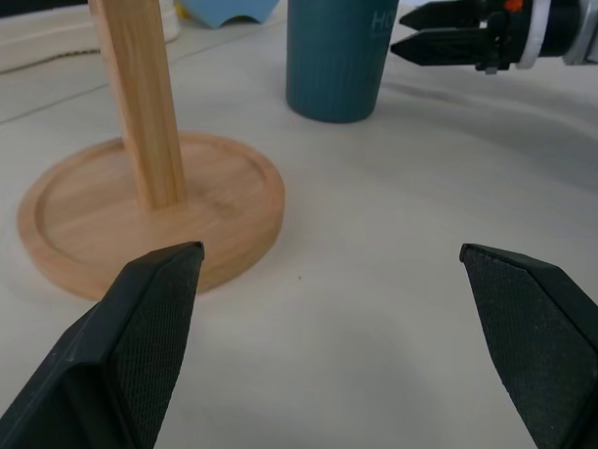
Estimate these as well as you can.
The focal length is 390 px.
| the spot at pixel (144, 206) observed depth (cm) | 19.2 |
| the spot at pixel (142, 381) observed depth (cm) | 6.6 |
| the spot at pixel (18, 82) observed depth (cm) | 30.4 |
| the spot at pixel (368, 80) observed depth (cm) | 28.1 |
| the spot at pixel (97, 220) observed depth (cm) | 18.6 |
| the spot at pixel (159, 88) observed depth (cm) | 15.8 |
